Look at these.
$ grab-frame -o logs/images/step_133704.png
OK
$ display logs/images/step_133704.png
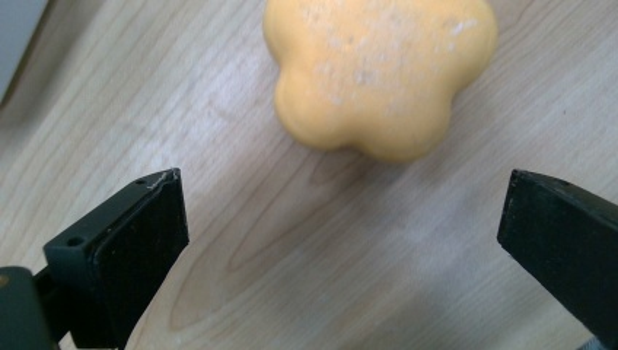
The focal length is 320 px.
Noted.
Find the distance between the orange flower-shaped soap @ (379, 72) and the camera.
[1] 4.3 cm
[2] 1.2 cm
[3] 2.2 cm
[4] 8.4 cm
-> 4
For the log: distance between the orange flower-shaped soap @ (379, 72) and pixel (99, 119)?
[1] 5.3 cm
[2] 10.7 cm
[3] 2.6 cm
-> 2
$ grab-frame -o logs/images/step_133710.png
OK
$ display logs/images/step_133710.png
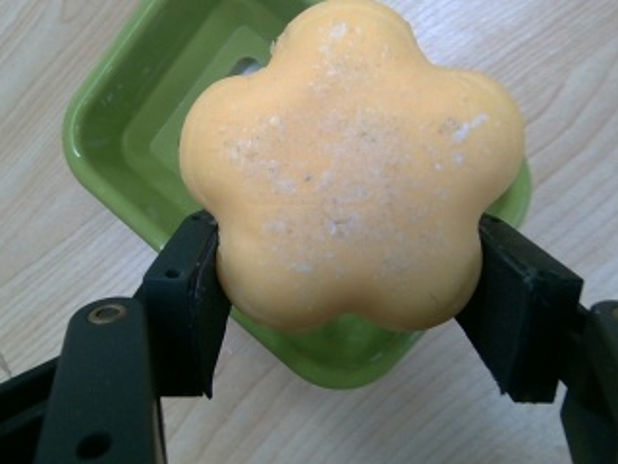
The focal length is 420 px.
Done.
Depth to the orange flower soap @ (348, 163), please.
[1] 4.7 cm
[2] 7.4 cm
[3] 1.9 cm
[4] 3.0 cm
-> 2
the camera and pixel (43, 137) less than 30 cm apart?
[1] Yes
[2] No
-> 1
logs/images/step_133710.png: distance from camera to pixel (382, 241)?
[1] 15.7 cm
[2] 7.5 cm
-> 2
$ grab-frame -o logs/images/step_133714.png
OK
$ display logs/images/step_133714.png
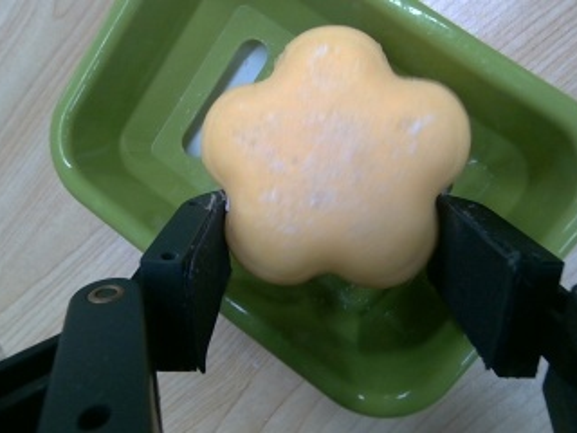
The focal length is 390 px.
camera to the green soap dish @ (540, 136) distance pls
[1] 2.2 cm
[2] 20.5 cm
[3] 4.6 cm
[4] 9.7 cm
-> 4
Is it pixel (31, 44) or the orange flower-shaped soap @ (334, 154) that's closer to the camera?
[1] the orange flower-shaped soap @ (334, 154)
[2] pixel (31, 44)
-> 1
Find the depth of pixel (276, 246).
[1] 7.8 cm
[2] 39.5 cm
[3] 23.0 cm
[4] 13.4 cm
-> 1
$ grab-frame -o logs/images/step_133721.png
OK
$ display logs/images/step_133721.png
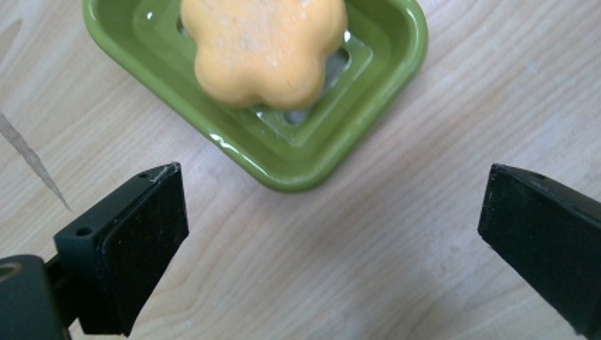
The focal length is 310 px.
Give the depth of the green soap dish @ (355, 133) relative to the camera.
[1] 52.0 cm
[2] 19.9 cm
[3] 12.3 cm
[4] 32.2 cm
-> 3
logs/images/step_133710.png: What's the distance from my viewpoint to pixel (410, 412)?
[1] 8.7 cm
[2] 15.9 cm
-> 2
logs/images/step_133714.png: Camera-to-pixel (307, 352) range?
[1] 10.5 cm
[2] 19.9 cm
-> 1
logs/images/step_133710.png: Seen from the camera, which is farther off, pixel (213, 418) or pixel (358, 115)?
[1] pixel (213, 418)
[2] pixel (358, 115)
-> 1
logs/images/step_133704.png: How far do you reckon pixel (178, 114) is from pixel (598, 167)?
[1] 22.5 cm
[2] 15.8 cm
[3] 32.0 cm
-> 2
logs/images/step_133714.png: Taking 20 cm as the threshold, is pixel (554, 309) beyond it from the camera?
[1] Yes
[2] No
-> 2
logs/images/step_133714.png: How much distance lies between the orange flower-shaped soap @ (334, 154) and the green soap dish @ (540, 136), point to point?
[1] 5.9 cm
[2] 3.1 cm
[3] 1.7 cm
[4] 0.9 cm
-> 1
